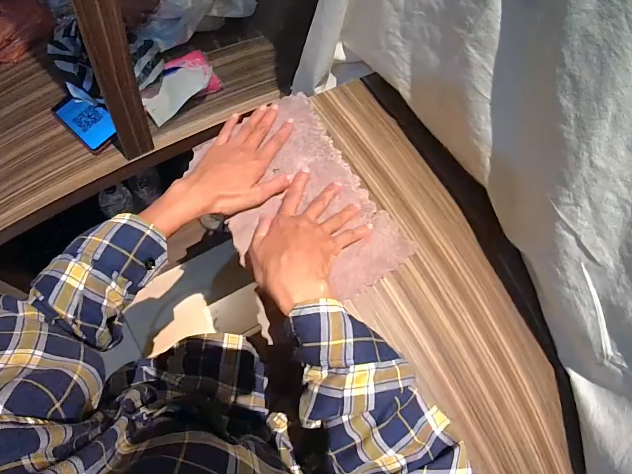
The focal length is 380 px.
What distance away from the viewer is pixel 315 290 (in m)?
0.32

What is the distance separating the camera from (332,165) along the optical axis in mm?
467

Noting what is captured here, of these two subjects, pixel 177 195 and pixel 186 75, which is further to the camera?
pixel 186 75

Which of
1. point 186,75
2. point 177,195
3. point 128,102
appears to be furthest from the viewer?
point 186,75

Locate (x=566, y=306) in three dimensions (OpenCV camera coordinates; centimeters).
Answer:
(29.5, 7.9, 36.5)

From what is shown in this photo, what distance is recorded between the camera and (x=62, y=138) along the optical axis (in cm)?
55.0

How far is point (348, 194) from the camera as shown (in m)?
0.46

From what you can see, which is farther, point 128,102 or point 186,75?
point 186,75

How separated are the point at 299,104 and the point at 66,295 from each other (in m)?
0.37

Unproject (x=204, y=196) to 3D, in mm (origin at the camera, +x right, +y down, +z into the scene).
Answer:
(-115, -42, 379)

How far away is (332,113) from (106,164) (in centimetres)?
38.6

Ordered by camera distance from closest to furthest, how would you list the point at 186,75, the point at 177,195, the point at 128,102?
the point at 177,195
the point at 128,102
the point at 186,75

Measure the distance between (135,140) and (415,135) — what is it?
0.42 metres

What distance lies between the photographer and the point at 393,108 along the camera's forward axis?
524 mm

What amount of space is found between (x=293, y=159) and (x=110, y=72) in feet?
0.84

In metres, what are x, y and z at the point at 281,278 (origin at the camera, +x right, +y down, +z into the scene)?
(-0.030, 0.037, 0.328)

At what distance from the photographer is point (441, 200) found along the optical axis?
480mm

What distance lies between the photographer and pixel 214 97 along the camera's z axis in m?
0.65

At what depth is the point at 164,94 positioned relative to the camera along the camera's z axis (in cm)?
58.6

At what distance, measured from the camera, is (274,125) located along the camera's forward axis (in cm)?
46.9

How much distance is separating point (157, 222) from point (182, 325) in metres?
0.81

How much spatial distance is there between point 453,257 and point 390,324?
0.396 feet
